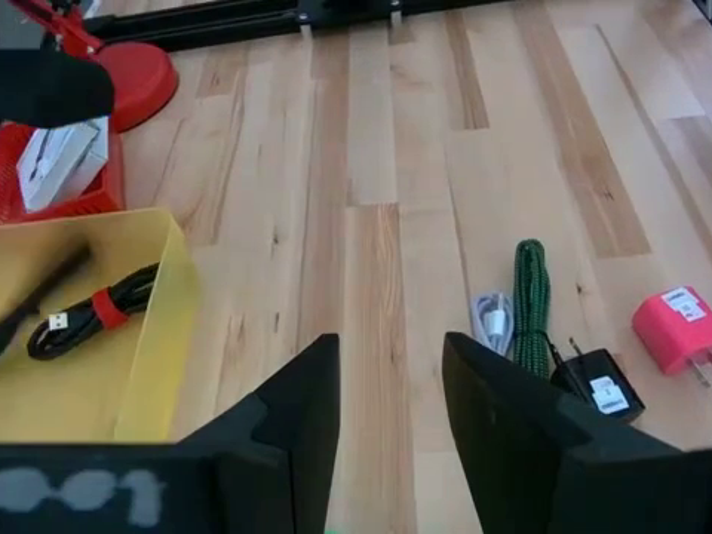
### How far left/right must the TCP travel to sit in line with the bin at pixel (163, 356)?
left by 13.5 cm

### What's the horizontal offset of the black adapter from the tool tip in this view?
right by 12.6 cm

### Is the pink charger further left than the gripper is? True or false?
false

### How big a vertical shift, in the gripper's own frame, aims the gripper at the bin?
down by 10.5 cm

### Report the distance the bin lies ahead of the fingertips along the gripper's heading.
approximately 18.1 cm

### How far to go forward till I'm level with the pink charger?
approximately 14.9 cm

